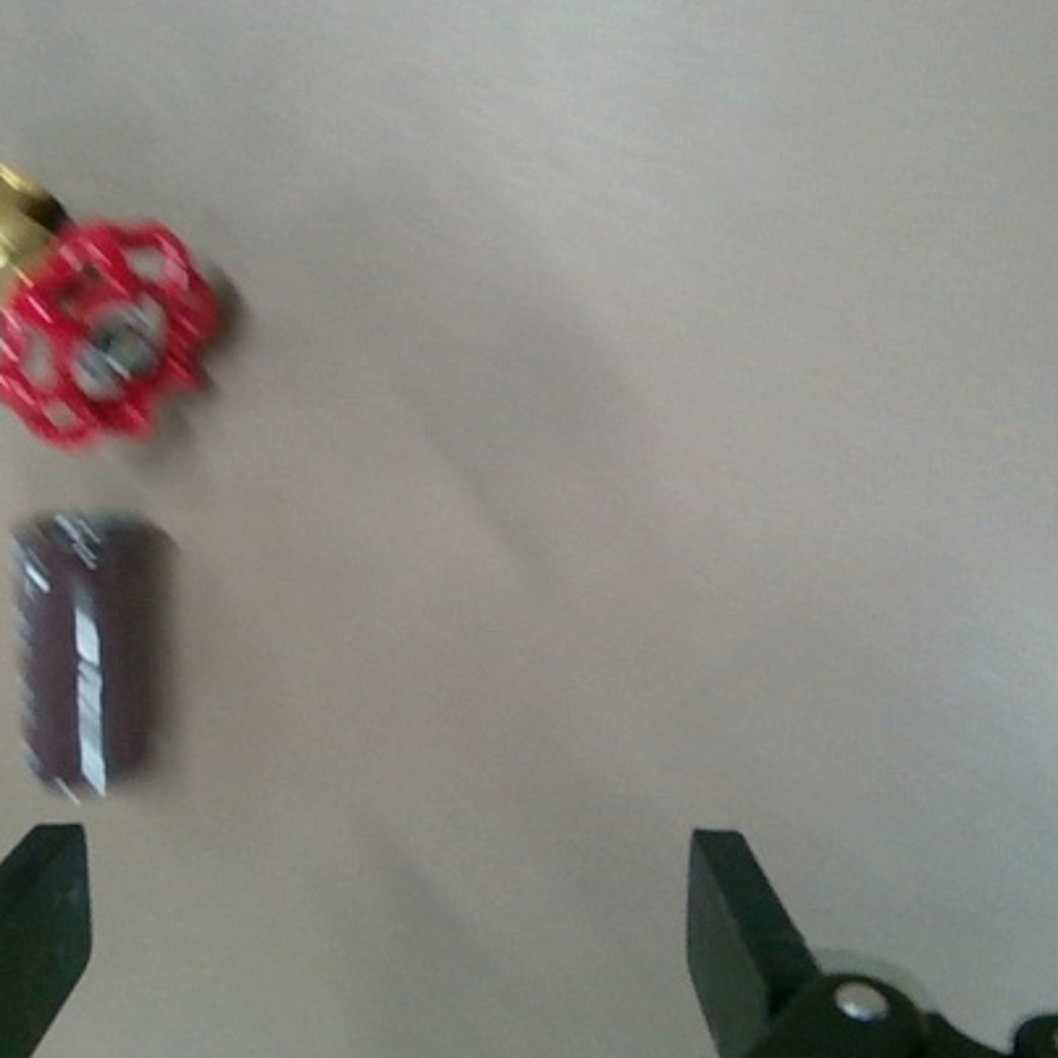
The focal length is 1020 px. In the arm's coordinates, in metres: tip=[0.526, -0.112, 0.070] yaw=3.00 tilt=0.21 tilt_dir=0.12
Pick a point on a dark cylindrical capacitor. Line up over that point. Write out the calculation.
Dark cylindrical capacitor: at (90, 655)
Going straight down, the gripper lands at: (474, 716)
Error right in the image ≈ -0.085 m
Error up in the image ≈ 0.018 m
Image right, in the arm's axes = (cos(yaw), sin(yaw)) = (cos(3.00), sin(3.00)) = (-0.990, 0.141)
Image up, in the arm's axes = (-sin(yaw), cos(yaw)) = (-0.141, -0.990)
Move = error right * image right + error up * image up = -0.085 * (-0.990, 0.141) + 0.018 * (-0.141, -0.990) = (0.082, -0.030) m
Goal = tip + move = (0.526, -0.112) + (0.082, -0.030) = (0.608, -0.142) m
Distance to move = sqrt(0.082^2 + (-0.030)^2) = 0.087 m
Lined up already (within 0.02 m)? 0.087 >= 0.02, so no
